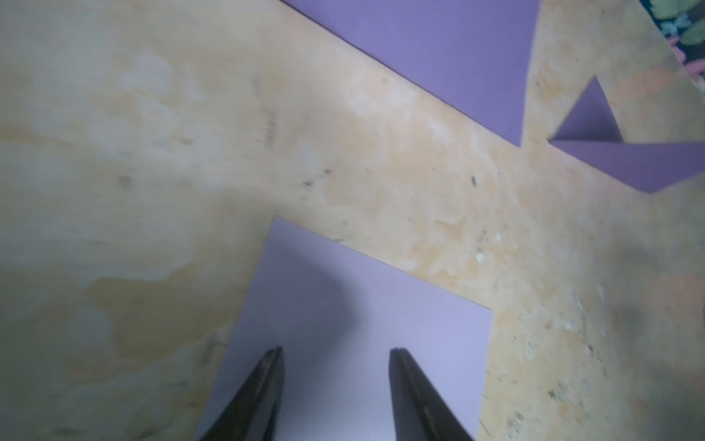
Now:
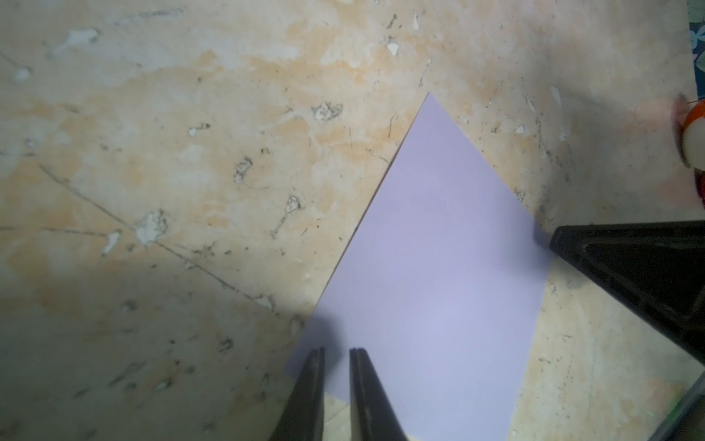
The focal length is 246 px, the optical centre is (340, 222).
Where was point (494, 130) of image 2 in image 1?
[546, 326]
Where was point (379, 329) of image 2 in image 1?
out of view
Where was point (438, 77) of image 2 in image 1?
[509, 280]
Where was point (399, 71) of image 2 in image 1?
[482, 276]
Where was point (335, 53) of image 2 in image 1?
[440, 263]
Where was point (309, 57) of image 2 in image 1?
[423, 268]
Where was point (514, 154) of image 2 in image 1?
[561, 349]
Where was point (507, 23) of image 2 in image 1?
[566, 231]
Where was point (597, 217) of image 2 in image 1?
[630, 415]
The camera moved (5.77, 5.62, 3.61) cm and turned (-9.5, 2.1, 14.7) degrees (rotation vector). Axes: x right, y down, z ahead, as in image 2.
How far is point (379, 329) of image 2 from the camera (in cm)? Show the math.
In image 1: out of view, so can't triangulate
Depth by eye ≈ 11.2 cm
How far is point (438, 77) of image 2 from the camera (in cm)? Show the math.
In image 1: (509, 280)
Lens distortion: small, but non-square pixels can throw off triangulation
Depth by eye ≈ 14.0 cm
